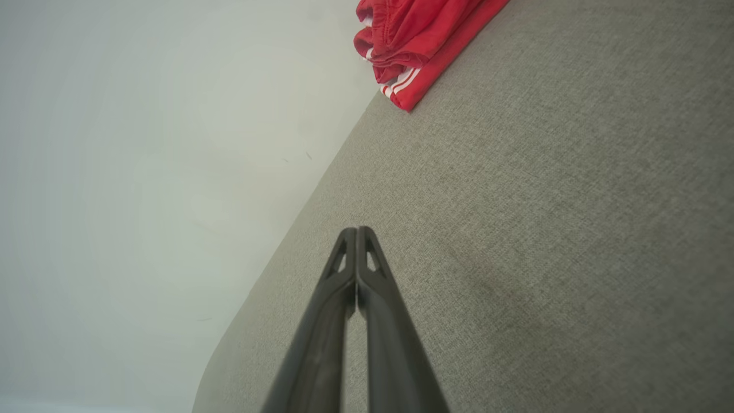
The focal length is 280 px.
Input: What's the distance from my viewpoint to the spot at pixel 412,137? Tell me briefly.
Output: The spot at pixel 412,137 sits about 10.5 inches away.
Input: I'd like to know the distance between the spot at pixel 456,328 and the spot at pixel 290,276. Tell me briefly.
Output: Around 9.6 inches.
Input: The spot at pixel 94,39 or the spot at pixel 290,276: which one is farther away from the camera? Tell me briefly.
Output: The spot at pixel 94,39, I'd say.
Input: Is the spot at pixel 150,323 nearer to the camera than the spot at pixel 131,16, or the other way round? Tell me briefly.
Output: The spot at pixel 131,16 is nearer the lens.
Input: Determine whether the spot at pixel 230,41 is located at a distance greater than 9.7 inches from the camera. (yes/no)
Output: yes
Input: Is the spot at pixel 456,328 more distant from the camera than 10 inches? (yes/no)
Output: no
